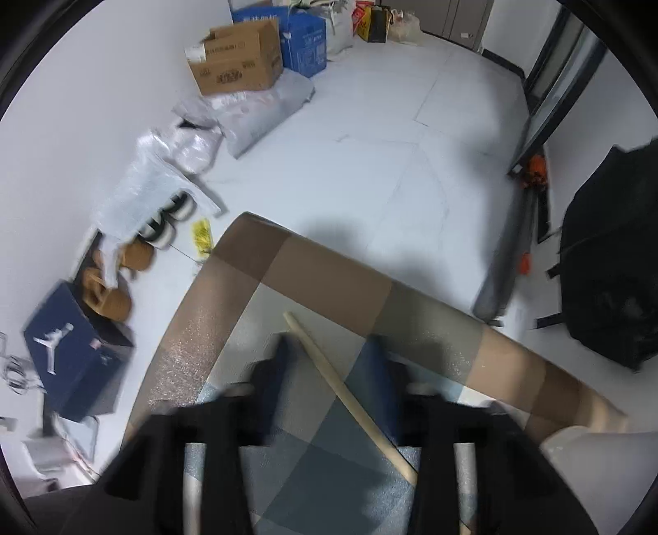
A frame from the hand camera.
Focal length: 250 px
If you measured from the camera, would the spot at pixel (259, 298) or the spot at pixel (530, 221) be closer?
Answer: spot at pixel (259, 298)
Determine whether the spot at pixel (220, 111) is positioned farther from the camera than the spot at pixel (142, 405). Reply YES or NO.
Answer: YES.
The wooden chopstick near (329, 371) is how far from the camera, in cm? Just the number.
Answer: 11.0
